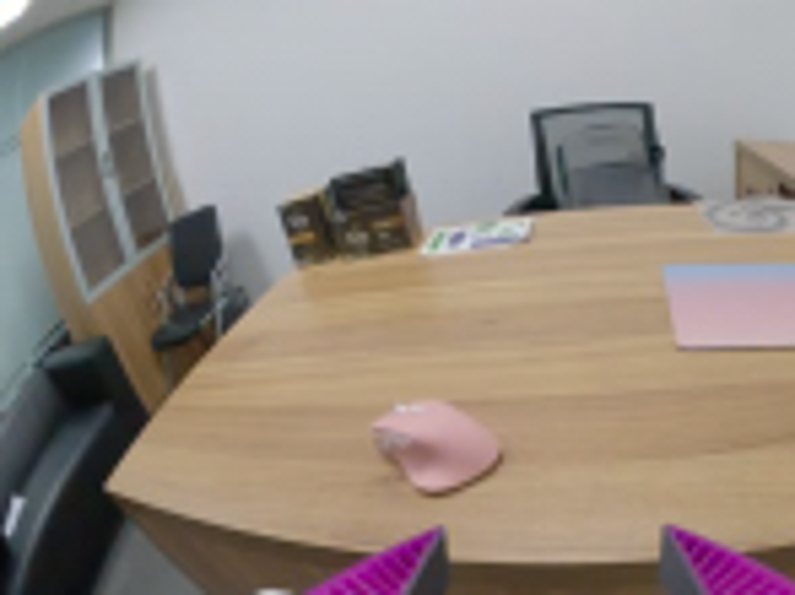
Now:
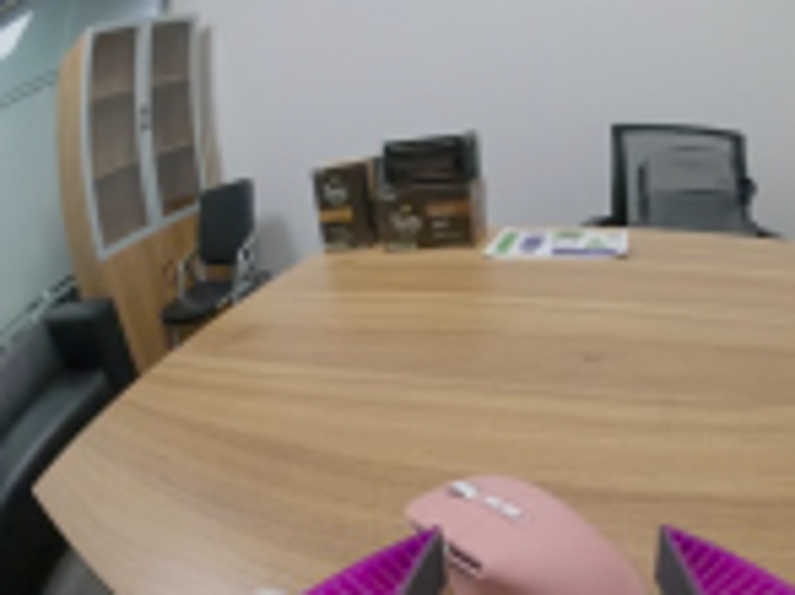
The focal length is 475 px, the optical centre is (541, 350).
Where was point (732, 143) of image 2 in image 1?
[642, 114]
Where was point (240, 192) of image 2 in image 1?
[205, 218]
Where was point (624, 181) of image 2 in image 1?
[546, 162]
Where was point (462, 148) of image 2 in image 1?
[392, 175]
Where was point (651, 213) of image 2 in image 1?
[571, 188]
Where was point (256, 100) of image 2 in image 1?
[208, 129]
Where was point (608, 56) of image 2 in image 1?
[525, 46]
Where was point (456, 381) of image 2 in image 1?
[402, 350]
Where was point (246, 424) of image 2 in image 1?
[268, 401]
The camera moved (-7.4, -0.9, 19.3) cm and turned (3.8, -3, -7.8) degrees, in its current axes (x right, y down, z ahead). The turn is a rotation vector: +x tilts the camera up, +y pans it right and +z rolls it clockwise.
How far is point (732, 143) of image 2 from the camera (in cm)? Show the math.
Match in image 1: (642, 114)
Lens distortion: too large to triangulate
Estimated depth ≈ 132.9 cm
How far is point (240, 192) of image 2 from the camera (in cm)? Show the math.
Match in image 1: (205, 218)
Lens distortion: too large to triangulate
Estimated depth ≈ 195.2 cm
